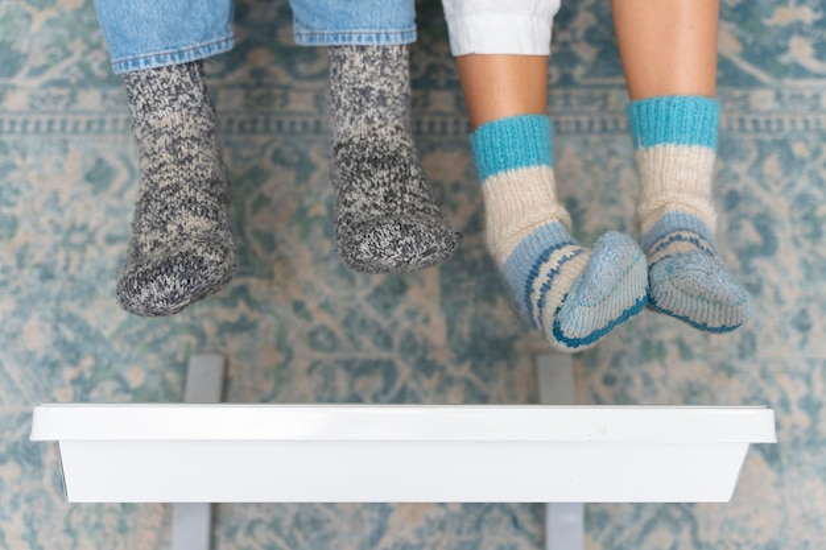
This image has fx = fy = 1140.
**Question:** Do you know how wide the gray wool sock @ x=176, y=195 is, in inches? Format: JSON
**Answer:** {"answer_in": 3.2}

**Question:** Please report the distance between the lens and the blue and white striped sock @ x=684, y=213. [inches] Format: JSON
**Answer:** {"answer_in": 39.5}

**Question:** How long is the blue sock cuff @ x=674, y=122, measured along its longest visible side, in inches? Format: JSON
**Answer:** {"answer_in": 3.2}

